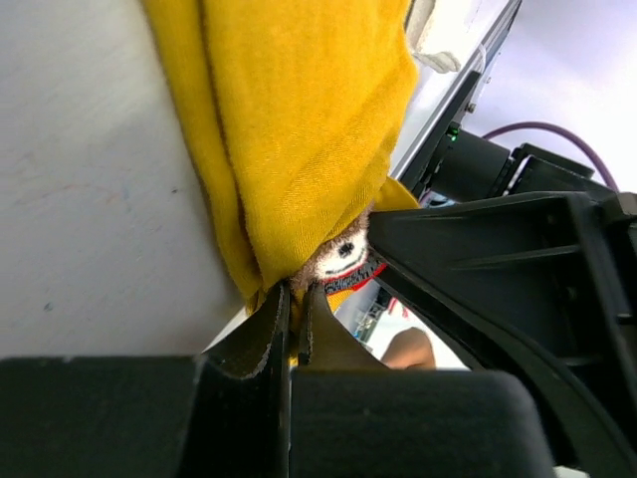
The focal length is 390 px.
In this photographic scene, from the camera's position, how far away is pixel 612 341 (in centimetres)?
12.7

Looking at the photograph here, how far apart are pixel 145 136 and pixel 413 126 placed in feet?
0.77

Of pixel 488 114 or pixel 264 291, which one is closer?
pixel 264 291

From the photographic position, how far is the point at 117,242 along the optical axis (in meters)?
0.07

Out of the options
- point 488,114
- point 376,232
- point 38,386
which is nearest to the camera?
point 38,386

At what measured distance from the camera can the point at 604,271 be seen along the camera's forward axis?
0.447 feet

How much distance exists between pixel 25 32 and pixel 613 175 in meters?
0.74

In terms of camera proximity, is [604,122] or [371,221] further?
[604,122]

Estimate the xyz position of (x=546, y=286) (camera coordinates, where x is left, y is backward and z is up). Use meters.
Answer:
(-0.089, -0.149, -0.017)

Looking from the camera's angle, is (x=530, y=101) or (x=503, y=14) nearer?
(x=503, y=14)

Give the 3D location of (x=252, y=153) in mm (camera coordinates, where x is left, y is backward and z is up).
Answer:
(14, -83, 19)

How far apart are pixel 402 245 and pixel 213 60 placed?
4.19 inches

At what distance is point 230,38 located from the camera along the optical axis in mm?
64

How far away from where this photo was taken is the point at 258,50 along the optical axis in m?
0.07

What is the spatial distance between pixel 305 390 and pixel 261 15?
63 millimetres

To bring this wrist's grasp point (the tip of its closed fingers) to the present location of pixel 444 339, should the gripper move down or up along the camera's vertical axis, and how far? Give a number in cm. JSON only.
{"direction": "down", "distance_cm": 2.5}

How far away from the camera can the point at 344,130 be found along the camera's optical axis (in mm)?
113

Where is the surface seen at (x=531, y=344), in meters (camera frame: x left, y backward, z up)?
(-0.074, -0.133, -0.035)

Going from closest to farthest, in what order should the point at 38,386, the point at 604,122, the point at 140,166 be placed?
the point at 38,386, the point at 140,166, the point at 604,122

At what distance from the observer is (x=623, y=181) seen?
1.933ft

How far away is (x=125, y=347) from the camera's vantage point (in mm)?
88

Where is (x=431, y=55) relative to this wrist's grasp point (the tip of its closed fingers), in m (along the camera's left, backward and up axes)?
(-0.051, -0.002, 0.091)

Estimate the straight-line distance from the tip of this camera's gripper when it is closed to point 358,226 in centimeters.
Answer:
3.2

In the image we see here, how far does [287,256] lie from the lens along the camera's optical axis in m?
0.11

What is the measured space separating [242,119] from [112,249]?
1.35 inches

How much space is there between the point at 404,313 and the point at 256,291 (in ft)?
2.41

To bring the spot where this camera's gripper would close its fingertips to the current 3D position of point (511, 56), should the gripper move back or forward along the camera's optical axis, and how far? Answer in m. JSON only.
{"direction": "forward", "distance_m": 0.399}
